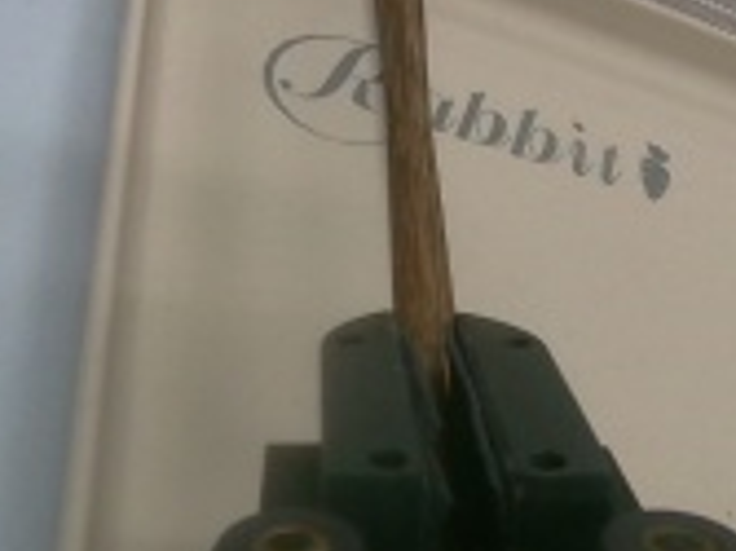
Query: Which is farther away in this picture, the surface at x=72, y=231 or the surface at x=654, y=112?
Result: surface at x=654, y=112
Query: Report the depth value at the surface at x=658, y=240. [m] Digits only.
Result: 0.214
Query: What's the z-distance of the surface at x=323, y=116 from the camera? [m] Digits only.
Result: 0.186
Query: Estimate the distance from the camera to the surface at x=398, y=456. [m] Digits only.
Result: 0.080
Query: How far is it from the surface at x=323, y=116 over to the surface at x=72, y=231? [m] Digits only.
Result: 0.058
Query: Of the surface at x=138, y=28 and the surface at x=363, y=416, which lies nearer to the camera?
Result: surface at x=363, y=416
